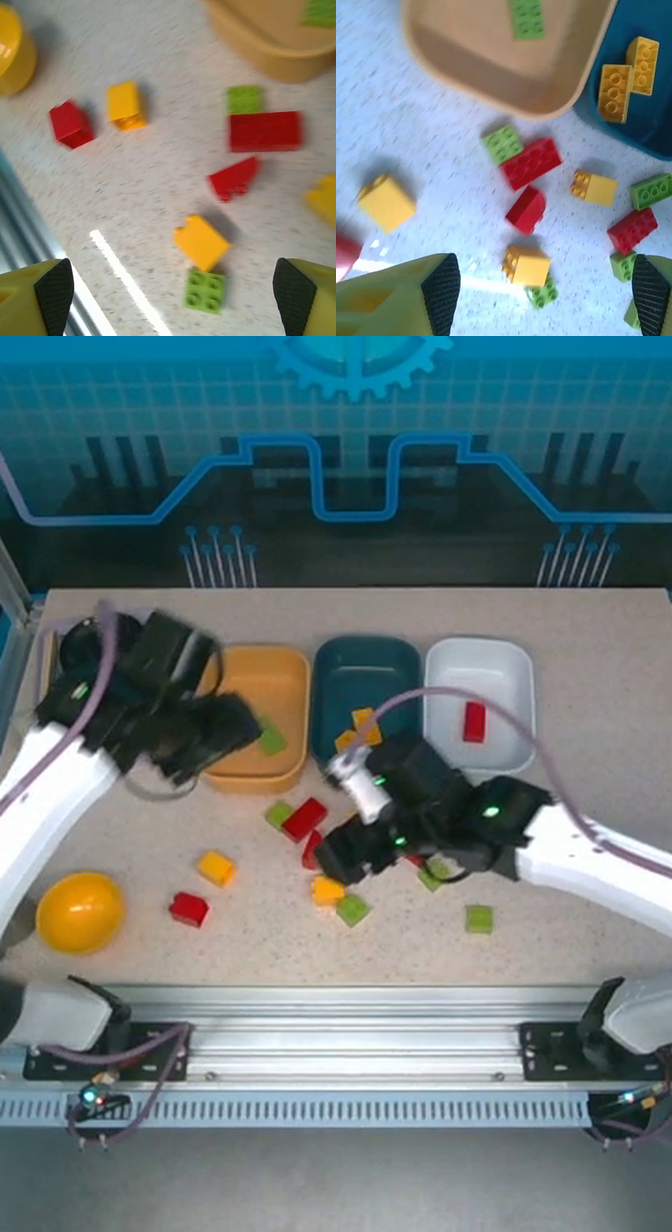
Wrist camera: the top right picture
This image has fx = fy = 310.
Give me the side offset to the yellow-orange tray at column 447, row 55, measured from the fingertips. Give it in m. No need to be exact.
0.10 meters to the left.

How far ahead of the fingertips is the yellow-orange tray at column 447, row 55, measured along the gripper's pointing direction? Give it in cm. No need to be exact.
That'd be 24 centimeters.

